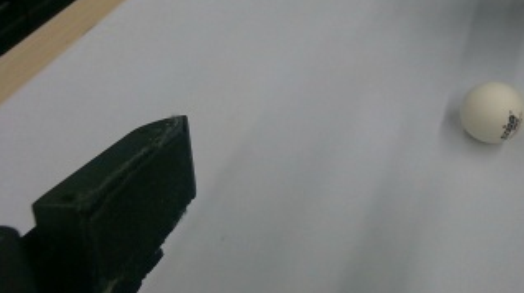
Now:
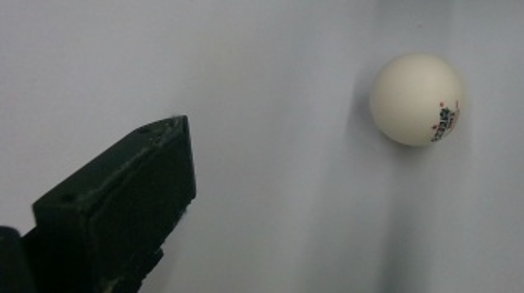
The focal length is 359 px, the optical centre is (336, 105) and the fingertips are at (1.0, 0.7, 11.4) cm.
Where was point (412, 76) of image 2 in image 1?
[490, 93]
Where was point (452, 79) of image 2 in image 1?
[518, 99]
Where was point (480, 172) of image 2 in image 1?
out of view
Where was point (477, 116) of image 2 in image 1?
out of view
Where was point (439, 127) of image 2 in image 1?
[507, 127]
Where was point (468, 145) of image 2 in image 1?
out of view
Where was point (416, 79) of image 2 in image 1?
[492, 95]
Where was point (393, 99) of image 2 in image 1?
[475, 108]
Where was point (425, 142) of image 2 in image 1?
[497, 139]
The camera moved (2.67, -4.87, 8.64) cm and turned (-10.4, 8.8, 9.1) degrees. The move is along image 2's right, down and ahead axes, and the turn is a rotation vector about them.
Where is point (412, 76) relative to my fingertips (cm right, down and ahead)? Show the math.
Match in image 1: (490, 93)
Lens distortion: small
Corrected for the turn = (490, 93) rotated by (10.4, -8.8, -9.1) degrees = (423, 9)
Parallax in y = 9 - 76 = -67 px
Pixels from centre = 9 - 105 = -96 px
Depth = (focal length · move down - pixels from centre · move ahead) / parallax = (359 · (-4.87) - (-96) · 8.64) / (-67) = (-1748.33 - (-829.44)) / (-67) = -918.89 / (-67) = 13.7 cm
Right of the camera = (x - centre x) · depth / focal length = (412 - 336) · 13.7 / 359 = 2.9 cm
Down from the camera = (y - centre y) · depth / focal length = (76 - 105) · 13.7 / 359 = -1.1 cm
From the fingertips = (right, down, depth) - fingertips = (2.9, -1.1, 13.7) - (1.0, 0.7, 11.4) = (1.9, -1.8, 2.3) cm
If I closed now, would that point be between the fingertips? no
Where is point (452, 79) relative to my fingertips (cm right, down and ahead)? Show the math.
Match in image 1: (518, 99)
Lens distortion: small
Corrected for the turn = (518, 99) rotated by (10.4, -8.8, -9.1) degrees = (449, 12)
Parallax in y = 12 - 79 = -67 px
Pixels from centre = 12 - 105 = -93 px
Depth = (focal length · move down - pixels from centre · move ahead) / parallax = (359 · (-4.87) - (-93) · 8.64) / (-67) = (-1748.33 - (-803.52)) / (-67) = -944.81 / (-67) = 14.1 cm
Right of the camera = (x - centre x) · depth / focal length = (452 - 336) · 14.1 / 359 = 4.6 cm
Down from the camera = (y - centre y) · depth / focal length = (79 - 105) · 14.1 / 359 = -1.0 cm
From the fingertips = (right, down, depth) - fingertips = (4.6, -1.0, 14.1) - (1.0, 0.7, 11.4) = (3.6, -1.7, 2.7) cm
If I closed now, would that point be between the fingertips? no
